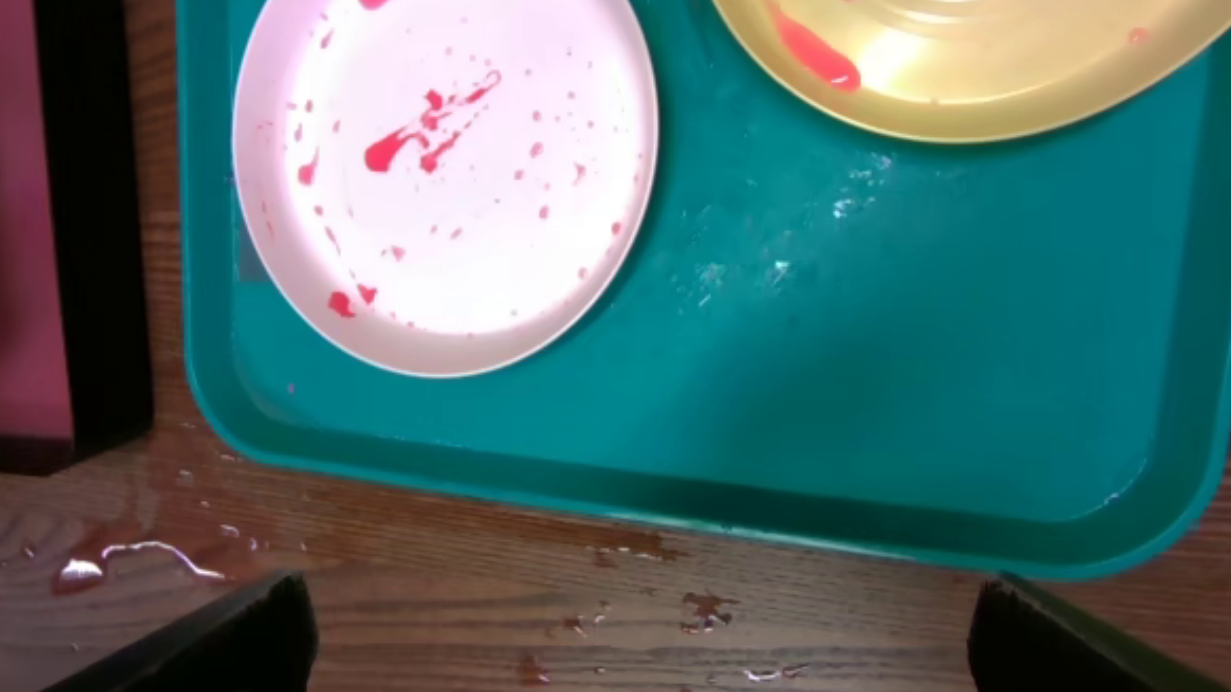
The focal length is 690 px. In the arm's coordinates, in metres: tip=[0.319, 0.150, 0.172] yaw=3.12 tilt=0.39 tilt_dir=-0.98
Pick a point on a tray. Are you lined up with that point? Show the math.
Tray: pixel (921, 358)
Going straight down, the gripper lands at: (748, 397)
Gap right in the image ≈ 0.062 m
Gap up in the image ≈ 0.017 m
Image right, in the arm's axes = (cos(yaw), sin(yaw)) = (cos(3.12), sin(3.12)) = (-1.000, 0.022)
Image up, in the arm's axes = (-sin(yaw), cos(yaw)) = (-0.022, -1.000)
Move = gap right × image right + gap up × image up = 0.062 × (-1.000, 0.022) + 0.017 × (-0.022, -1.000) = (-0.062, -0.016) m
Goal = tip + move = (0.319, 0.150) + (-0.062, -0.016) = (0.257, 0.134) m
Distance to move = √((-0.062)² + (-0.016)²) = 0.064 m
Lined up (within 0.02 m)? 0.064 ≥ 0.02, so no
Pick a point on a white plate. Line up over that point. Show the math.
White plate: pixel (445, 170)
Going straight down, the gripper lands at: (748, 397)
Gap right in the image ≈ -0.127 m
Gap up in the image ≈ 0.090 m
Image right, in the arm's axes = (cos(yaw), sin(yaw)) = (cos(3.12), sin(3.12)) = (-1.000, 0.022)
Image up, in the arm's axes = (-sin(yaw), cos(yaw)) = (-0.022, -1.000)
Move = gap right × image right + gap up × image up = -0.127 × (-1.000, 0.022) + 0.090 × (-0.022, -1.000) = (0.125, -0.093) m
Goal = tip + move = (0.319, 0.150) + (0.125, -0.093) = (0.444, 0.057) m
Distance to move = √(0.125² + (-0.093)²) = 0.156 m
Lined up already (within 0.02 m)? 0.156 ≥ 0.02, so no
